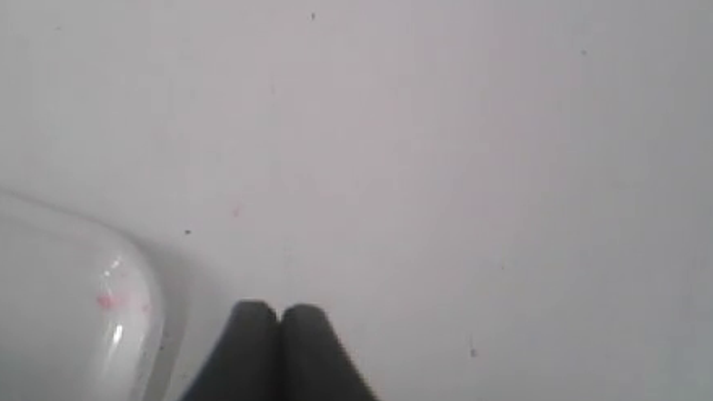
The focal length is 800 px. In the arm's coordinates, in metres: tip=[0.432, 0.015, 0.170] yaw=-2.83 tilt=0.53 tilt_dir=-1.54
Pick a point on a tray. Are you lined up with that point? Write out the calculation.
Tray: at (112, 288)
Where the gripper would land: (191, 315)
Offset right in the image ≈ -0.028 m
Offset up in the image ≈ 0.009 m
Image right, in the arm's axes = (cos(yaw), sin(yaw)) = (cos(-2.83), sin(-2.83)) = (-0.952, -0.307)
Image up, in the arm's axes = (-sin(yaw), cos(yaw)) = (0.307, -0.952)
Move = offset right · image right + offset up · image up = -0.028 · (-0.952, -0.307) + 0.009 · (0.307, -0.952) = (0.029, 0.000) m
Target = tip + move = (0.432, 0.015) + (0.029, 0.000) = (0.461, 0.015) m
Distance to move = √(0.029² + 0.000²) = 0.029 m
Lined up (within 0.02 m)? 0.029 ≥ 0.02, so no
